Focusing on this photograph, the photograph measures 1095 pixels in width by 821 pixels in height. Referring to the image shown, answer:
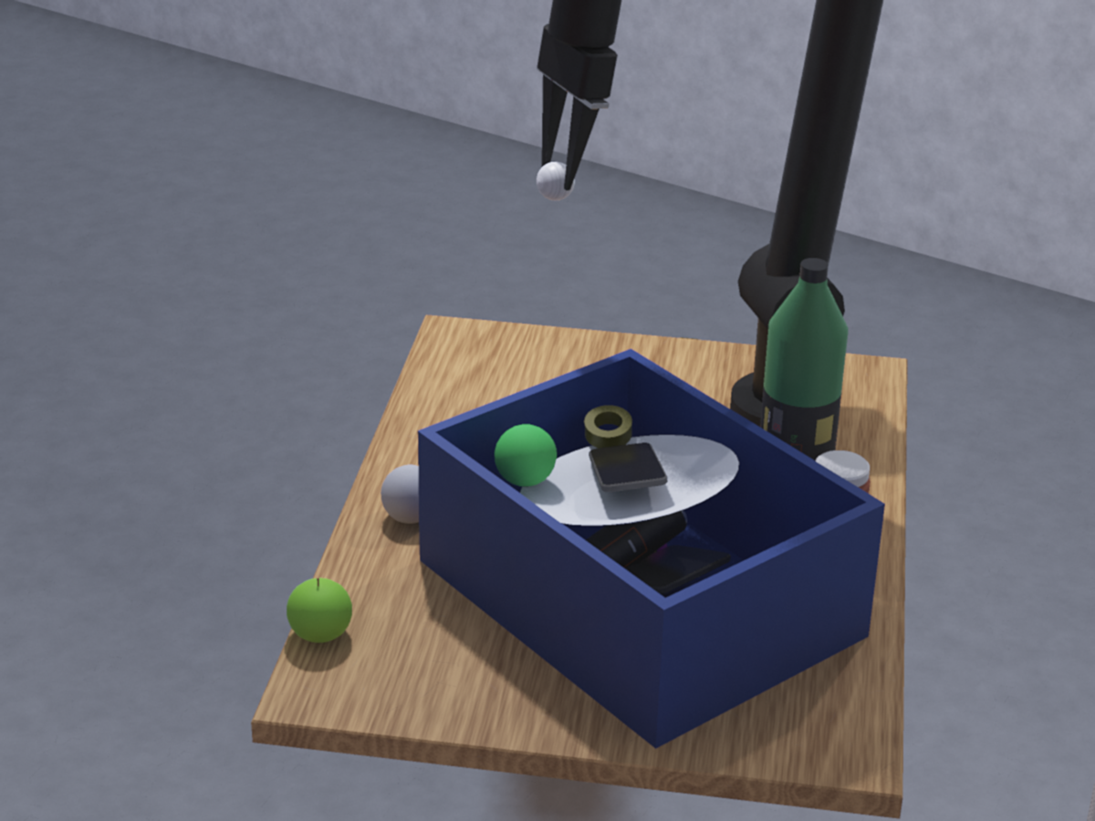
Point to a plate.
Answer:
(683, 488)

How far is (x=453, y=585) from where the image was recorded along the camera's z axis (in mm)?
2265

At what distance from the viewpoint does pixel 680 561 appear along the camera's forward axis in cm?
220.6

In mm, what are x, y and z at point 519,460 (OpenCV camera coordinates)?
(-30, 53, 2202)

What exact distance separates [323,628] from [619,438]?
39.8cm

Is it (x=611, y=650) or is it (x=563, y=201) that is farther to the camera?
(x=563, y=201)

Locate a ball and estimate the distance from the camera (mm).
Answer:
(401,494), 2330 mm

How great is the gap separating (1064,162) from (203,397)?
2.006 metres

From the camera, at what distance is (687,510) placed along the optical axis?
2372 mm

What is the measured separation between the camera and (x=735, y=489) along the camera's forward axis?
228.9cm

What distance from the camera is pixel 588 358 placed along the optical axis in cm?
270.5

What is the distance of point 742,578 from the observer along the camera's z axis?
2015 millimetres

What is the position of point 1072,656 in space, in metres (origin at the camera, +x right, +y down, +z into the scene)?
(0.933, 0.437, 3.687)

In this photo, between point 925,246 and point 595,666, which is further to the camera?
point 925,246

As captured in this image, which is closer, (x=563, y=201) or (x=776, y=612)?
(x=776, y=612)

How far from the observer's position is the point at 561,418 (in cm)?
233.9

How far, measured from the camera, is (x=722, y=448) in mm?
2247

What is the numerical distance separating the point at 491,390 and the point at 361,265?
234.9cm

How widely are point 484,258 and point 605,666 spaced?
2969 mm
